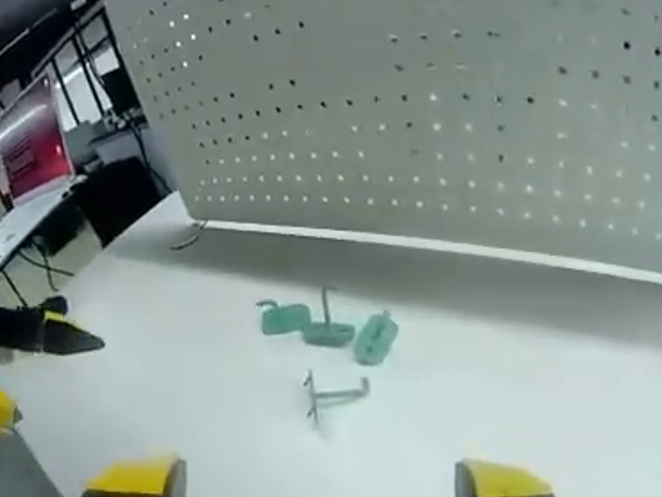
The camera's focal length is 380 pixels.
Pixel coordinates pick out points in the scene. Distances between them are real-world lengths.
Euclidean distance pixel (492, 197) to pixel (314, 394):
22cm.
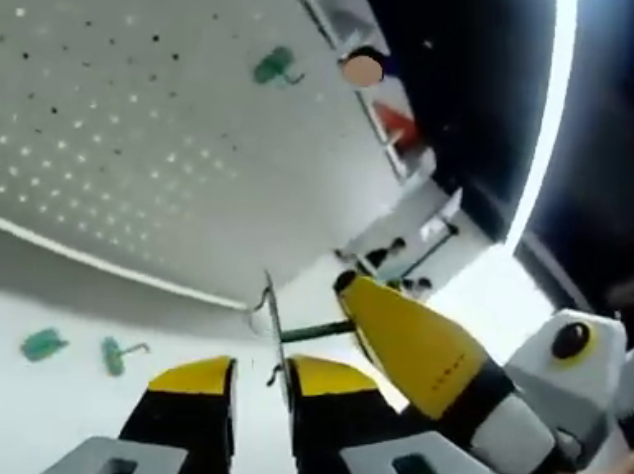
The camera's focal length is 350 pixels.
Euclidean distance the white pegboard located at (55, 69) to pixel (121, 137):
9cm.
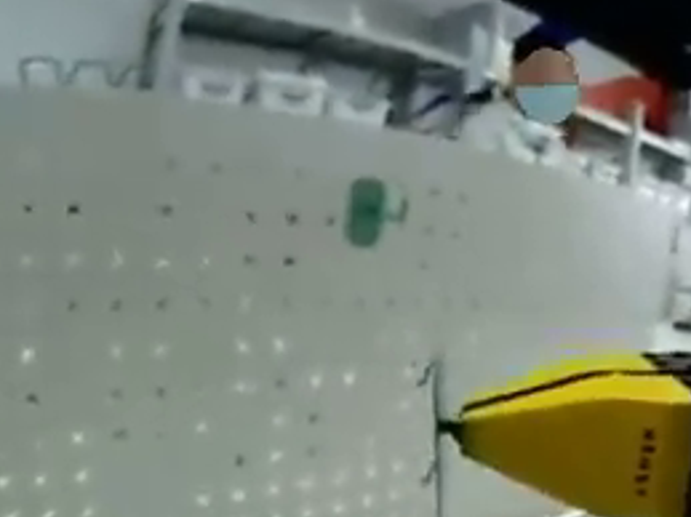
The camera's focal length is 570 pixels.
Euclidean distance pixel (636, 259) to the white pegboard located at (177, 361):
45cm.
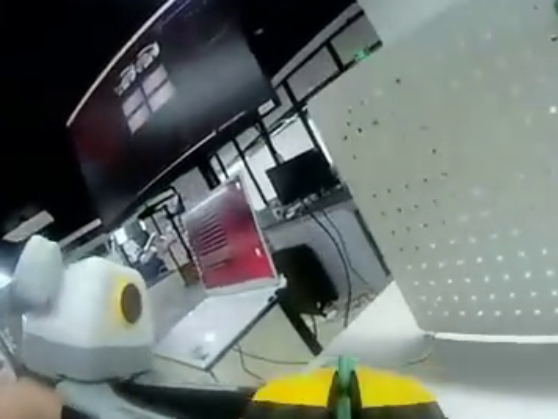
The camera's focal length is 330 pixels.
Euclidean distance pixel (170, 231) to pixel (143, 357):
490cm.
